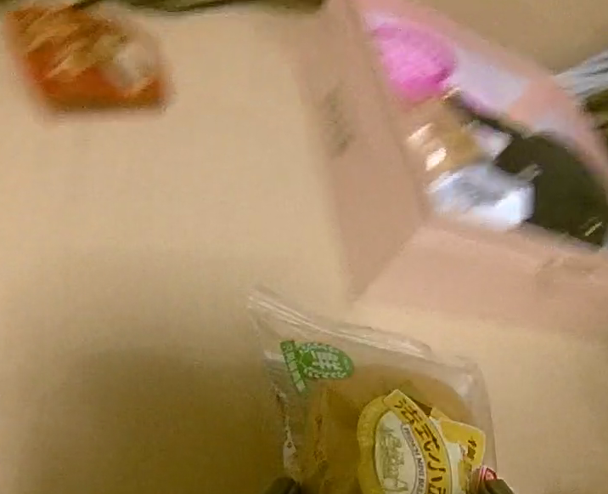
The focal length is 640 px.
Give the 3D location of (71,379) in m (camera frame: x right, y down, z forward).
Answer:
(-0.080, 0.042, 0.207)

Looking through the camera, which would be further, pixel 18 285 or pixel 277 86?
pixel 277 86

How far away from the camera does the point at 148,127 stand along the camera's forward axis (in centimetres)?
30.4

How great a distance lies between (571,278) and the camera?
316mm

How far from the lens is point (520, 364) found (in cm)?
32.6

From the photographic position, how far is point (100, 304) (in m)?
0.231

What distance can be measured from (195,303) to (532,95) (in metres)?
0.335

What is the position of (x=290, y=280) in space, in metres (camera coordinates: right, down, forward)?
(-0.006, 0.014, 0.285)

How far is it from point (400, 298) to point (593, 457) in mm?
141

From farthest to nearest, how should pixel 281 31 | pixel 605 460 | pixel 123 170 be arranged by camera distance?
pixel 281 31
pixel 605 460
pixel 123 170

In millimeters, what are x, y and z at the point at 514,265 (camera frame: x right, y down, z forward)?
(99, 7, 295)

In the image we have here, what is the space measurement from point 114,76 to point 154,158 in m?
0.046

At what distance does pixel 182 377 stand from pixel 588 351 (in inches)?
10.31

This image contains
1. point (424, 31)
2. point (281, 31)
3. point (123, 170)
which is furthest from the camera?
point (281, 31)

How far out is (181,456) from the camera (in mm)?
208

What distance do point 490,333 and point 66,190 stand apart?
8.80 inches

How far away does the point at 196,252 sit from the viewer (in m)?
0.269

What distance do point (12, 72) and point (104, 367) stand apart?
0.531 feet

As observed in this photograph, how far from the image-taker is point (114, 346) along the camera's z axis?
223 millimetres

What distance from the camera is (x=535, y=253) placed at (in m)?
0.292

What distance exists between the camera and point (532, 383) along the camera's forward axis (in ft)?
1.056

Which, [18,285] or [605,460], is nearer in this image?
[18,285]
